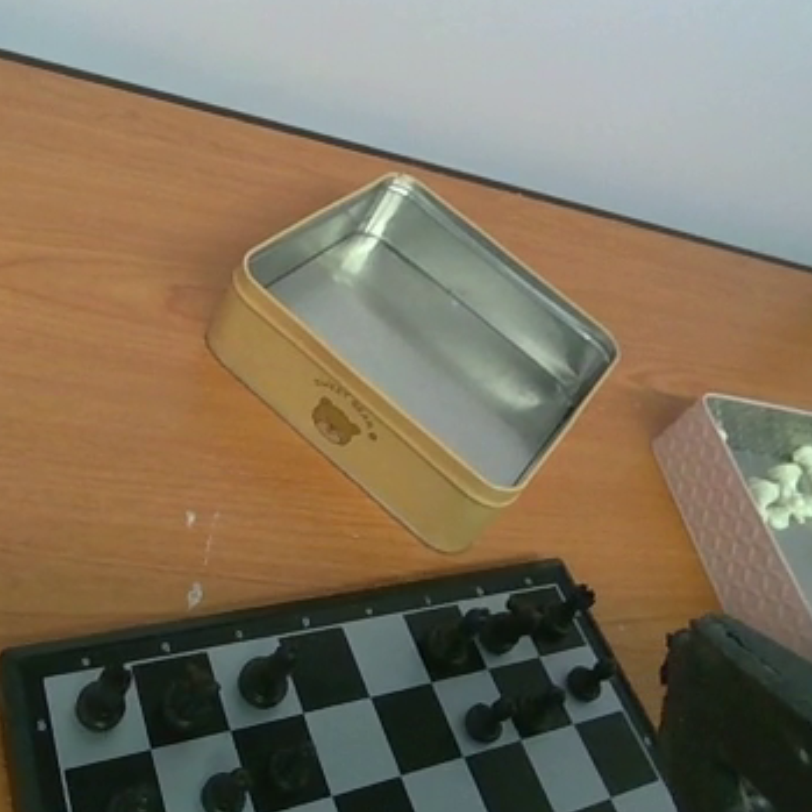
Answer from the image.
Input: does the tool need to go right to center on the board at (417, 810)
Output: yes
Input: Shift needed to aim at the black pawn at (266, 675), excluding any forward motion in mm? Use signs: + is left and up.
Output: (12, -190)
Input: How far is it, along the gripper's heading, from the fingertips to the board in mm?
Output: 168
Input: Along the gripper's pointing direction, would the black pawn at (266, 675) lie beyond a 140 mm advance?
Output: yes
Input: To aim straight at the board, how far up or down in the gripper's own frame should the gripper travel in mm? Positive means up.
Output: -235
